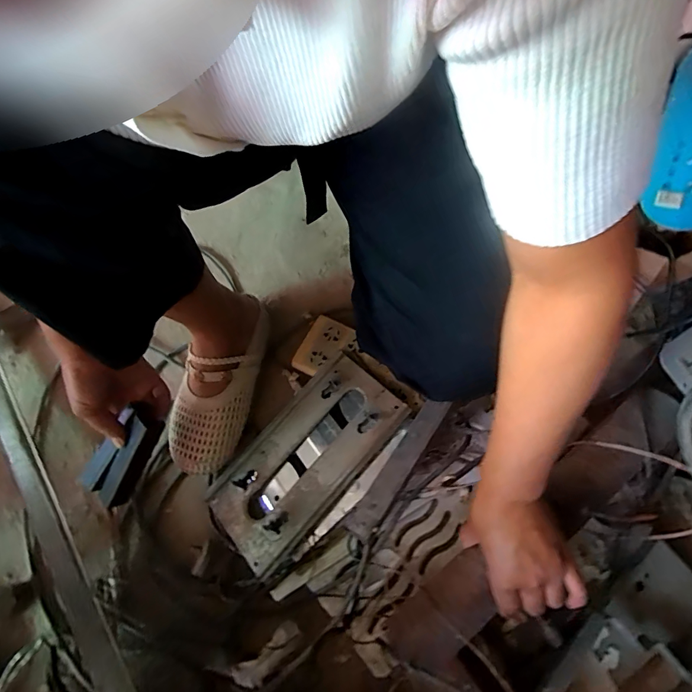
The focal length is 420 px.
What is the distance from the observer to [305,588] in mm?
510

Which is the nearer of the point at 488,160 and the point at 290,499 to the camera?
the point at 488,160

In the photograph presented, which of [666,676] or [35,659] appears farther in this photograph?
[35,659]

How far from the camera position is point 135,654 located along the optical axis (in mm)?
470

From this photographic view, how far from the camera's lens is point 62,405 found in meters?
0.639

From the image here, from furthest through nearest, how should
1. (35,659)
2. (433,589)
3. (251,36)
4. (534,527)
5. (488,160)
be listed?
(35,659) > (433,589) > (534,527) > (488,160) > (251,36)

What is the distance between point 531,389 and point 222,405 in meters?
0.380

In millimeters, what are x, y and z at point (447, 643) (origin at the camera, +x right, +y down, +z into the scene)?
(99, 288, 423)

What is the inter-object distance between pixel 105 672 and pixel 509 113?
60.4 cm

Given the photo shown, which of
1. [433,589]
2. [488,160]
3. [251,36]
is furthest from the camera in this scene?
[433,589]

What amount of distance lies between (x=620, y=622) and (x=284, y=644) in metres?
0.351

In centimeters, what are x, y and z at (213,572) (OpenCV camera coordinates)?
(-15.3, 26.3, 50.9)

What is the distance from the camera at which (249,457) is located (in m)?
0.556

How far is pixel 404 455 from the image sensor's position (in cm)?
47.6

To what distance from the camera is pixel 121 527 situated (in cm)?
54.4

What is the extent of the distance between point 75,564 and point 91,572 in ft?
0.066

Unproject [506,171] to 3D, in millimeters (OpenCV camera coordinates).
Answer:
(79, -86, 200)

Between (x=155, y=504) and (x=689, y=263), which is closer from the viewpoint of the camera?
(x=689, y=263)

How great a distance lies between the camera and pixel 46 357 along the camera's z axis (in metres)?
0.664

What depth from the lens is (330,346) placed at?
23.61 inches

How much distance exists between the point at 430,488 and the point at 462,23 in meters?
0.428

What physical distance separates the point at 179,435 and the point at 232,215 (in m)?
0.387

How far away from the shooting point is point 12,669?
0.486 metres
